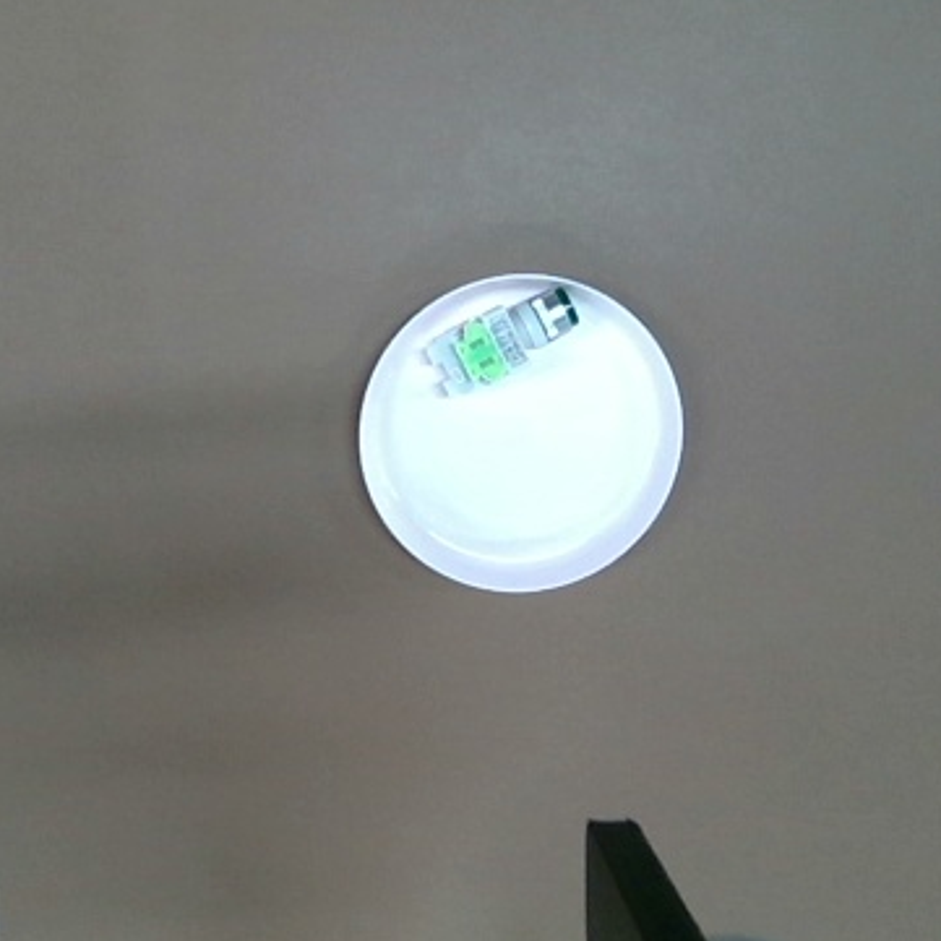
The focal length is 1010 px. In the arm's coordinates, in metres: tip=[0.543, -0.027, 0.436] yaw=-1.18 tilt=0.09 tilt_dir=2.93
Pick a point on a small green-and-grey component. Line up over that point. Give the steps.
Small green-and-grey component: at (499, 345)
Spot straight below the gripper: (367, 439)
Error right in the picture ≈ 0.073 m
Error up in the picture ≈ 0.054 m
Picture right, in the arm's axes = (cos(yaw), sin(yaw)) = (cos(-1.18), sin(-1.18)) = (0.381, -0.925)
Picture up, in the arm's axes = (-sin(yaw), cos(yaw)) = (0.925, 0.381)
Move = error right × picture right + error up × picture up = 0.073 × (0.381, -0.925) + 0.054 × (0.925, 0.381) = (0.078, -0.047) m
New position = tip + move = (0.543, -0.027) + (0.078, -0.047) = (0.621, -0.074) m
Distance to move = √(0.078² + (-0.047)²) = 0.091 m
Lined up already (within 0.02 m)? 0.091 ≥ 0.02, so no
